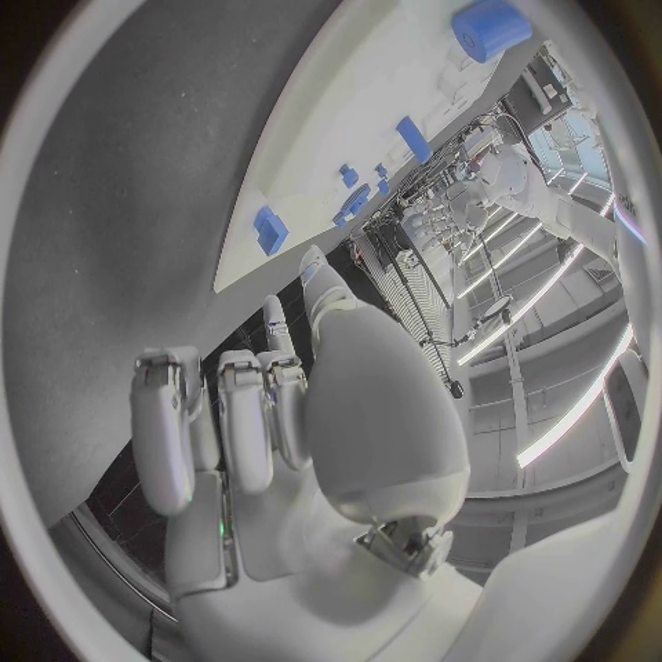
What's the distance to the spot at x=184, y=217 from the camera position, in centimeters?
7.9 cm
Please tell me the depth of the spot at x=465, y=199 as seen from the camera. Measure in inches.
11.6 in
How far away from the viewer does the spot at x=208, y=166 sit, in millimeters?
68 mm
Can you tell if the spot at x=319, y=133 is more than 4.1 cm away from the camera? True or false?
True
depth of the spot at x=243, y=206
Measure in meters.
0.111 m
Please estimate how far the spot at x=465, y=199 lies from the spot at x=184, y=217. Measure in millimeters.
476 mm
